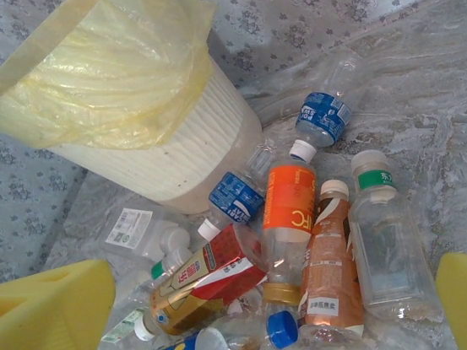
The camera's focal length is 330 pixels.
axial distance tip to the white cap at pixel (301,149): 31.3 cm.
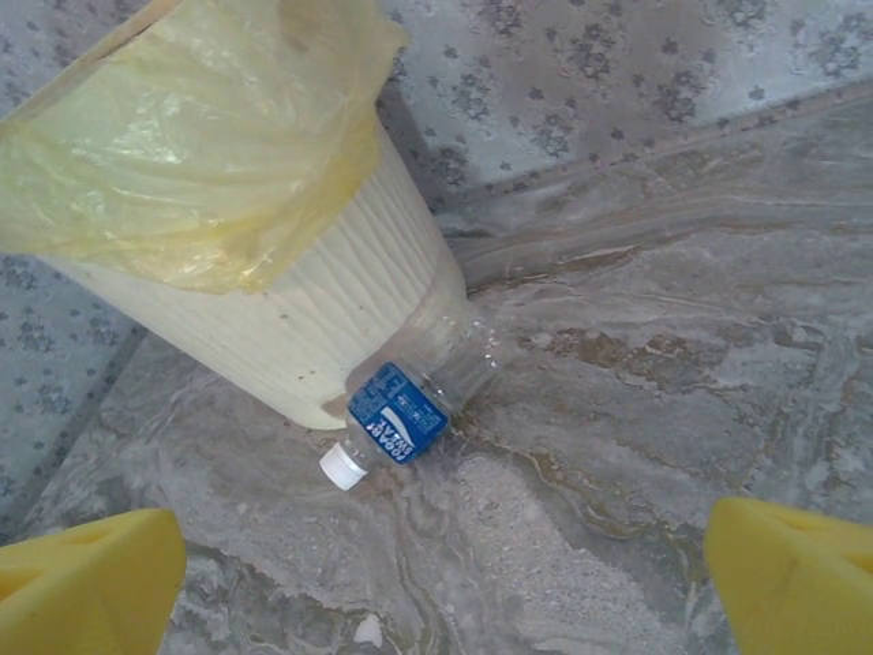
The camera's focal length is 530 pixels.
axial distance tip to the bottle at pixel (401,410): 23.5 cm.
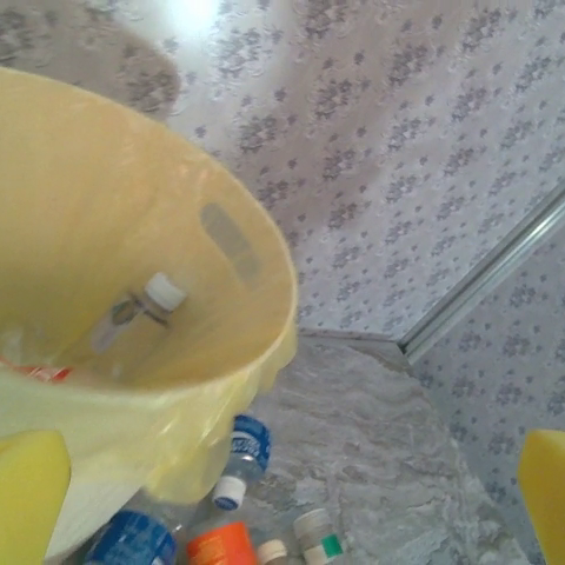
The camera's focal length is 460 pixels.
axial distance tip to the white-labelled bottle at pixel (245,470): 28.0 cm.
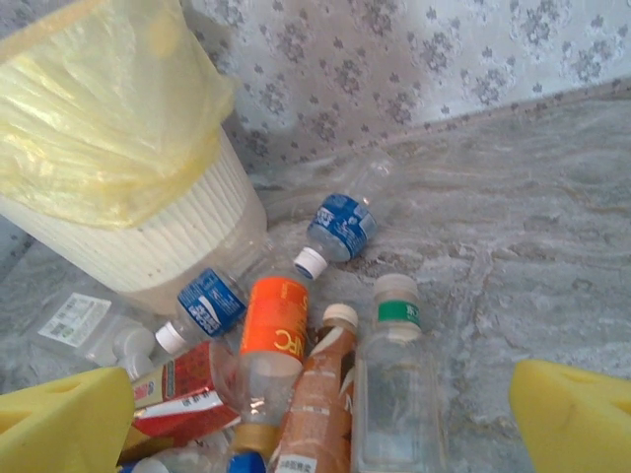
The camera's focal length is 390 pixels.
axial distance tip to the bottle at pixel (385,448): 9.3 cm.
